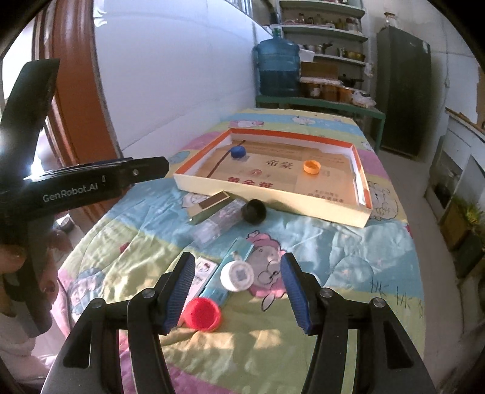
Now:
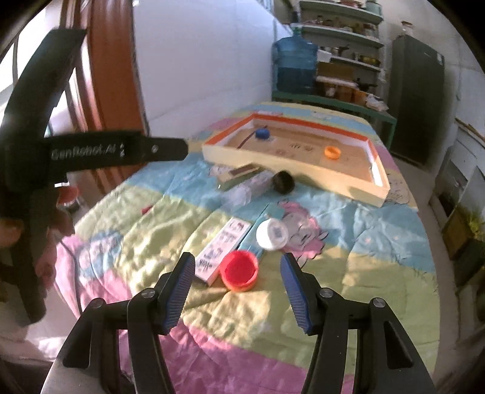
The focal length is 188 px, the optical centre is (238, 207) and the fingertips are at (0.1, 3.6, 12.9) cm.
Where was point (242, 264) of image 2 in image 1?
[205, 309]
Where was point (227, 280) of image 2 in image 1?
[192, 323]
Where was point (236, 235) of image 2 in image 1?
[202, 277]
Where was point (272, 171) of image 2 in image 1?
[243, 200]
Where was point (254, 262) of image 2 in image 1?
[215, 308]
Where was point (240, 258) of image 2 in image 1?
[203, 303]
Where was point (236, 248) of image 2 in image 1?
[201, 292]
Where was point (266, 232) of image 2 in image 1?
[228, 275]
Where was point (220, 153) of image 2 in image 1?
[192, 181]
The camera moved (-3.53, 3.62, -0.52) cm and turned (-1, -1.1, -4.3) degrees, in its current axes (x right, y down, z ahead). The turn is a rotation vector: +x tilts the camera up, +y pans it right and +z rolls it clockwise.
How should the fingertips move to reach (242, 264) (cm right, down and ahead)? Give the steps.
Same point in image 1: (205, 309)
Lens distortion: too large to triangulate
Depth ≈ 14.7 cm
Right of the camera = (x − centre x) × depth / focal length = (242 − 238) × 14.7 / 188 = 0.3 cm
Down from the camera = (y − centre y) × depth / focal length = (264 − 207) × 14.7 / 188 = 4.5 cm
From the fingertips = (right, down, depth) − fingertips = (0.3, 4.5, 14.7) − (0.1, 3.6, 12.9) = (0.2, 0.9, 1.8) cm
Is that point where the fingertips would close? maybe
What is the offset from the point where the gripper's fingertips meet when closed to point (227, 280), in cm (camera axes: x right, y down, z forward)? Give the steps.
Same point in image 1: (192, 323)
Lens distortion: too large to triangulate
Depth ≈ 14.1 cm
Right of the camera ≈ -0.9 cm
Down from the camera ≈ 5.8 cm
From the fingertips = (right, down, depth) − fingertips = (-0.9, 5.8, 14.1) − (0.1, 3.6, 12.9) = (-1.0, 2.2, 1.2) cm
Is that point where the fingertips would close? no
